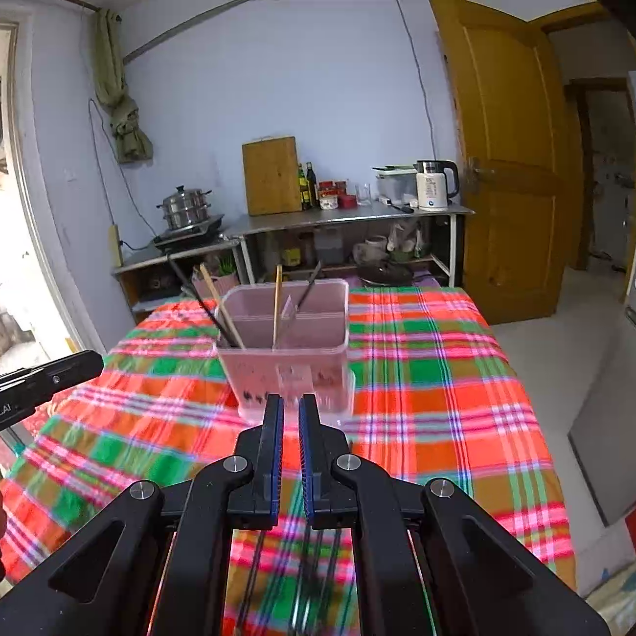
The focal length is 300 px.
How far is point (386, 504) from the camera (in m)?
0.061
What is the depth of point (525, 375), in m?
1.160
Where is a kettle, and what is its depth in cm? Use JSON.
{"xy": [435, 195], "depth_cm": 114.0}
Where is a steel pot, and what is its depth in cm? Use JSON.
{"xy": [185, 208], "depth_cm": 140.8}
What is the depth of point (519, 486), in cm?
19.9
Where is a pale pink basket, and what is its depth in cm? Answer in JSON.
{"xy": [310, 358], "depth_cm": 30.3}
